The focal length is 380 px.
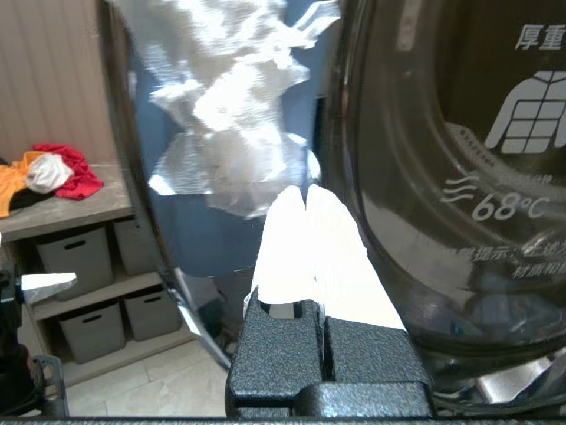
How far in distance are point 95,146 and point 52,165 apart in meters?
0.35

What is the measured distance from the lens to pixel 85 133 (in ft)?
5.50

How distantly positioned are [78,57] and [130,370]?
1.41m

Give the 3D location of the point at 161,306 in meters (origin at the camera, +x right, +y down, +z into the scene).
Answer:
(-0.587, 0.450, 1.818)

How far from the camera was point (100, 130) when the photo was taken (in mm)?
1703

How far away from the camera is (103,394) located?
1.68 m

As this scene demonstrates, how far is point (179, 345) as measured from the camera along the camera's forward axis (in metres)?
1.93

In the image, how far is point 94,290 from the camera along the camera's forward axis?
1591 mm

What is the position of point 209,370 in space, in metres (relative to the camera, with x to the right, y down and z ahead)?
(-0.354, 0.753, 1.816)

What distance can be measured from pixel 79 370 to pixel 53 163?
3.193 feet

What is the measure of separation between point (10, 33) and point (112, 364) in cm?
144.4

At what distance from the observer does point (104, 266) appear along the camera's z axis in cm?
157.6

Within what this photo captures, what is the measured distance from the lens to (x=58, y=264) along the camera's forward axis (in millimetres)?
1430

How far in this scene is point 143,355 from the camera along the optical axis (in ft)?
6.02

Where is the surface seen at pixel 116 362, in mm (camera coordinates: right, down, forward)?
(-789, 708, 1777)

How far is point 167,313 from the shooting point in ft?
6.09
